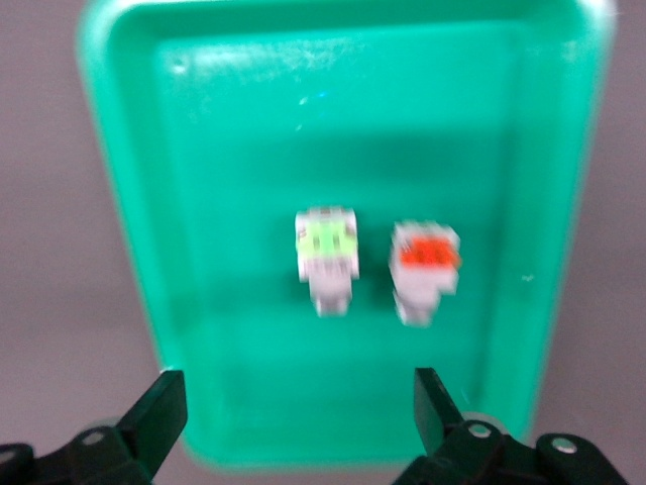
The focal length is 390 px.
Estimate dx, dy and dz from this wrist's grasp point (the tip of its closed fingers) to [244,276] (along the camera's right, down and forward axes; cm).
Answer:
(-4.7, -4.2, 11.1)

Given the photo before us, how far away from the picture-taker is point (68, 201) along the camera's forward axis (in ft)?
0.84

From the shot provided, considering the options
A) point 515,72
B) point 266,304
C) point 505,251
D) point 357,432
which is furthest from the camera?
point 357,432

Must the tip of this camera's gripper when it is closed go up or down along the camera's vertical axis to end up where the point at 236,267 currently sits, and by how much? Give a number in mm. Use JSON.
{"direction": "up", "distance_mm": 48}

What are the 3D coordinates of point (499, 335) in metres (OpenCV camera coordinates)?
(0.126, 0.065, 0.284)

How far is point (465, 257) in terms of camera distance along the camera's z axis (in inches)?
10.53

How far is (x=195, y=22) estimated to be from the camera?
0.21 metres

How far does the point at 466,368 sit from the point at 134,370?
26.2cm

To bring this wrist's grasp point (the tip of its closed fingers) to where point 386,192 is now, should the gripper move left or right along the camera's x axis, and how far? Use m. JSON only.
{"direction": "right", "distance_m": 0.049}

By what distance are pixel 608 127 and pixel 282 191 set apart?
0.20m

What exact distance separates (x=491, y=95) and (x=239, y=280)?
0.20 metres

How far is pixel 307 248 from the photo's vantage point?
236 millimetres

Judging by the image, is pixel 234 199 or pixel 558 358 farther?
pixel 558 358

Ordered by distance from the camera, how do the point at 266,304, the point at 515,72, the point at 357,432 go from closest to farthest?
1. the point at 515,72
2. the point at 266,304
3. the point at 357,432

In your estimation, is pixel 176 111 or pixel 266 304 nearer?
pixel 176 111

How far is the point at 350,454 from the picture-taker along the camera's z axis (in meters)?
0.31

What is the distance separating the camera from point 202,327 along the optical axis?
288 mm

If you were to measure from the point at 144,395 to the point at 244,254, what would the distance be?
0.15 m

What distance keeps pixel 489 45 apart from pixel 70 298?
324 millimetres

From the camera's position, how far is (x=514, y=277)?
26.1 centimetres

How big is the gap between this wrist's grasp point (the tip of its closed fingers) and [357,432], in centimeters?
18.1

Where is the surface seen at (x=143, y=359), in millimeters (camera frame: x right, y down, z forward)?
(-143, 88, 305)

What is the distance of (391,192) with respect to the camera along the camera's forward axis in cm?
25.1

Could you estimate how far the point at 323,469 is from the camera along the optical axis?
35.2 centimetres

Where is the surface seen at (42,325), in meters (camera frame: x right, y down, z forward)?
(-0.214, 0.060, 0.293)

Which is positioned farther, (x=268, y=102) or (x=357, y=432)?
(x=357, y=432)

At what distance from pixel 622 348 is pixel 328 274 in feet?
0.79
